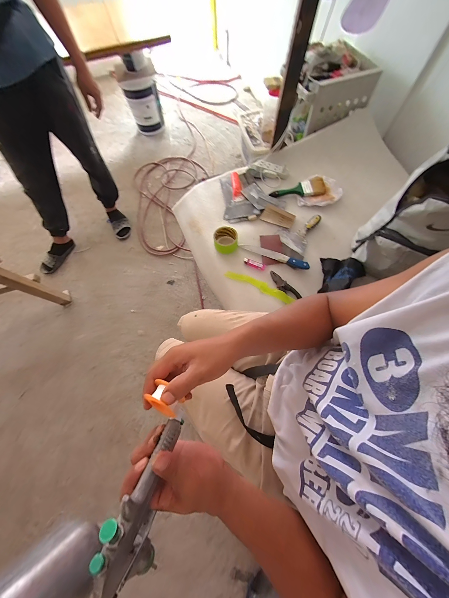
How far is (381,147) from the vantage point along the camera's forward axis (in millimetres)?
928

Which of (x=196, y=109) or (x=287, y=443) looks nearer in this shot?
(x=287, y=443)

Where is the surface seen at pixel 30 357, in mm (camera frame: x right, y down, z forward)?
(-1052, 318, 1149)

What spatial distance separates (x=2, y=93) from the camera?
776mm

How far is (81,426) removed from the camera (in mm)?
1032

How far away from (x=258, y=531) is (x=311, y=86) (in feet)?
4.389

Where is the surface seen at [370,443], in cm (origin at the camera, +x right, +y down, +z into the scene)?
(16.0, 15.9, 23.4)

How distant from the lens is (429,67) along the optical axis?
77.6 cm

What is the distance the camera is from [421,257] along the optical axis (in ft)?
1.776

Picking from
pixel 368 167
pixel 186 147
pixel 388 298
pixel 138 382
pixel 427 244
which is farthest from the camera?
pixel 186 147

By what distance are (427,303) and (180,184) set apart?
178.3cm

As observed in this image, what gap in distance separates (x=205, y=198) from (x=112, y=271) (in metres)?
0.820

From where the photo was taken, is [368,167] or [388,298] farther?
[368,167]

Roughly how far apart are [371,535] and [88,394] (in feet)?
4.136

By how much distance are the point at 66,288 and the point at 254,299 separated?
124.6cm

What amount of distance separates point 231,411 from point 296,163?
1063 mm

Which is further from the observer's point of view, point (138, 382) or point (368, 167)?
point (138, 382)

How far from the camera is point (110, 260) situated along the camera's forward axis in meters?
1.393

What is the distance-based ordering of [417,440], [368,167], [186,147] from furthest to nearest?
[186,147]
[368,167]
[417,440]

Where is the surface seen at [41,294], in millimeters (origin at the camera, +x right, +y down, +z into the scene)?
(-959, -26, 1112)

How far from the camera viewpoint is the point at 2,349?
1.176m

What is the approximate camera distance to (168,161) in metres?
1.767

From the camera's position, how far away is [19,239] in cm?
149.7
